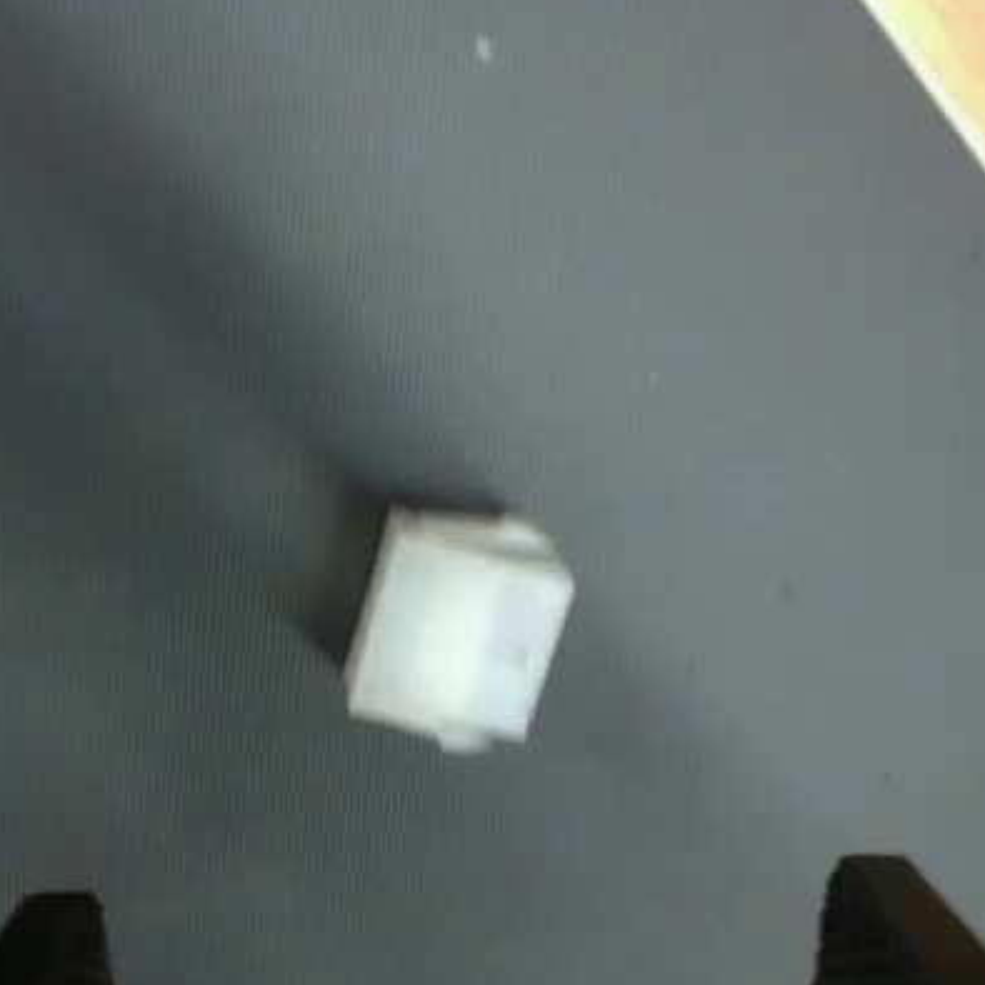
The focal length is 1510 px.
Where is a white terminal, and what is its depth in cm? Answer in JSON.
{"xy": [471, 591], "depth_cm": 18.7}
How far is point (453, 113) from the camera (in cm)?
17.8
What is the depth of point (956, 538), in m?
0.201
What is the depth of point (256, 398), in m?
0.188
